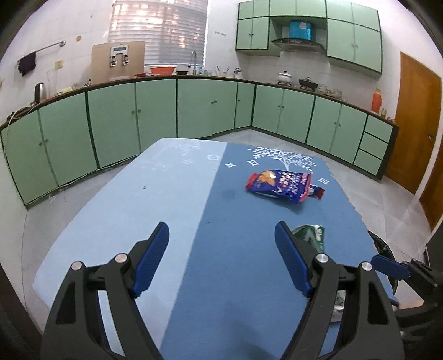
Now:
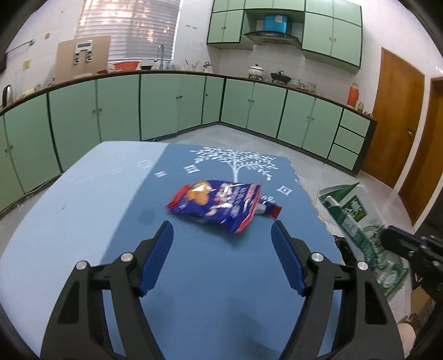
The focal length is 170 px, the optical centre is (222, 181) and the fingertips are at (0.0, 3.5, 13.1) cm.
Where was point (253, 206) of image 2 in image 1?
[307, 187]
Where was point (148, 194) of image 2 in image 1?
[225, 179]
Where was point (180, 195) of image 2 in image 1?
[253, 179]
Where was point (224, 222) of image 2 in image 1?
[290, 196]
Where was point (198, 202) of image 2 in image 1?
[269, 183]
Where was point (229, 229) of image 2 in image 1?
[293, 201]
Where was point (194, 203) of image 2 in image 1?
[267, 184]
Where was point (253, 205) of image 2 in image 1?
[307, 187]
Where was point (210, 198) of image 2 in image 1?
[276, 182]
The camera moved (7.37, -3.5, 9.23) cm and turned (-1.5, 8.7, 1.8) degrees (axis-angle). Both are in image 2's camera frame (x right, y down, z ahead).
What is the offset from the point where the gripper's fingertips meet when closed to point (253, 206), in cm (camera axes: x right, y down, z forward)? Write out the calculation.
Match in image 1: (307, 187)
Lens distortion: small
Corrected for the turn = (307, 187) rotated by (1.5, -8.7, -1.8) degrees = (277, 180)
Shift in y = 180 − 206 = -26 px
Pixels from centre = 180 − 181 = -1 px
Depth = (focal length × move down − pixels from centre × move ahead) ÷ shift = (170 × (-3.5) − (-1) × 9.23) ÷ (-26) = (-595 − (-9.23)) ÷ (-26) = -585.77 ÷ (-26) = 22.5 cm
Right of the camera = (x − centre x) × depth ÷ focal length = (253 − 222) × 22.5 ÷ 170 = 4.1 cm
Down from the camera = (y − centre y) × depth ÷ focal length = (206 − 181) × 22.5 ÷ 170 = 3.3 cm
From the fingertips = (right, down, depth) − fingertips = (4.1, 3.3, 22.5) − (0.0, 3.5, 13.1) = (4.1, -0.2, 9.4) cm
Between the fingers? no
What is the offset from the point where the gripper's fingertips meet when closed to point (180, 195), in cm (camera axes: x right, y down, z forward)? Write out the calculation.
Match in image 1: (253, 179)
Lens distortion: small
Corrected for the turn = (253, 179) rotated by (1.5, -8.7, -1.8) degrees = (227, 174)
Shift in x = 227 − 180 = 47 px
Pixels from centre = 227 − 222 = 5 px
Depth = (focal length × move right − pixels from centre × move ahead) ÷ shift = (170 × 7.37 − 5 × 9.23) ÷ 47 = (1252.9 − 46.15) ÷ 47 = 1206.75 ÷ 47 = 25.7 cm
Right of the camera ≈ -6.6 cm
Down from the camera ≈ 2.1 cm
From the fingertips = (right, down, depth) − fingertips = (-6.6, 2.1, 25.7) − (0.0, 3.5, 13.1) = (-6.6, -1.4, 12.6) cm
Between the fingers? no
